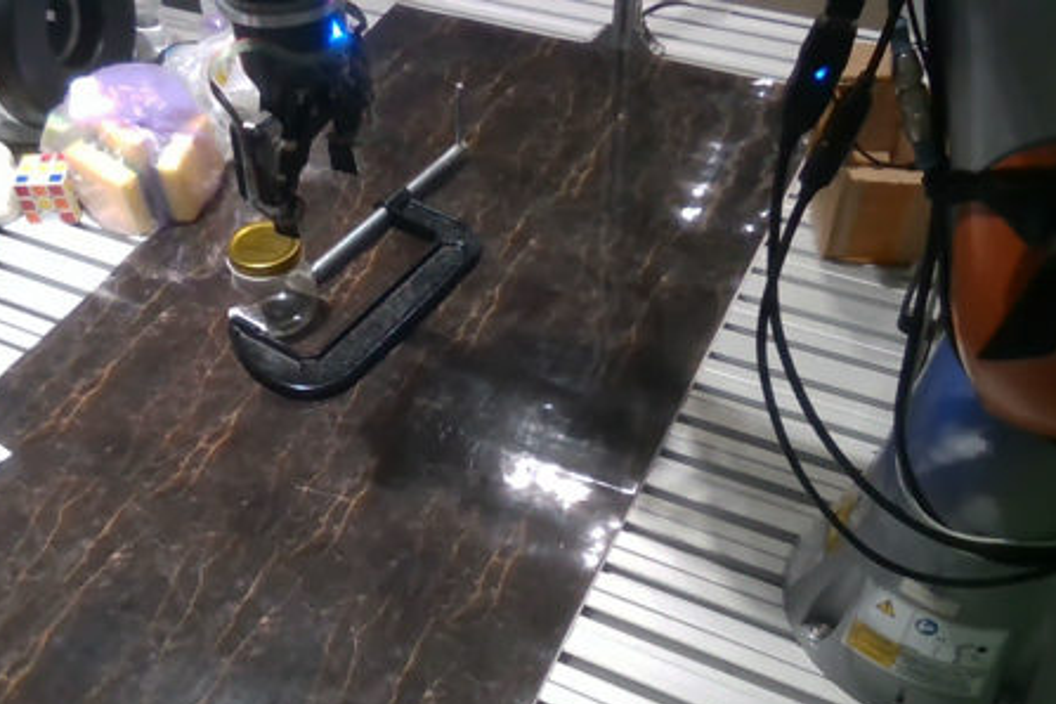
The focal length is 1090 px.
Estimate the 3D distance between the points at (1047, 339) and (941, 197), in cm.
8.2
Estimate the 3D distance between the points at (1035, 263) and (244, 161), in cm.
48.7
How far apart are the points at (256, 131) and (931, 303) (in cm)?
43.1
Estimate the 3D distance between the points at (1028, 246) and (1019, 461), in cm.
11.0
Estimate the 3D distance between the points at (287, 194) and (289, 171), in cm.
1.7
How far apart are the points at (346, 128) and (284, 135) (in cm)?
8.7
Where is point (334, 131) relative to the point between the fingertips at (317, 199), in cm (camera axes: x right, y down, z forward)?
1.2, -5.3, 0.3
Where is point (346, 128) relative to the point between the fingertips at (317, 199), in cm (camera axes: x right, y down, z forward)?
2.2, -5.3, -0.4
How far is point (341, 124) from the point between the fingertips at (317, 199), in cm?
6.0
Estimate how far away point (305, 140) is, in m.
0.759
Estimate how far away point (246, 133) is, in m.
0.719
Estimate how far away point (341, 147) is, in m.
0.844
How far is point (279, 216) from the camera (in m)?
0.780
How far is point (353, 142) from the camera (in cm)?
83.4
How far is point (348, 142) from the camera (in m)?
0.837
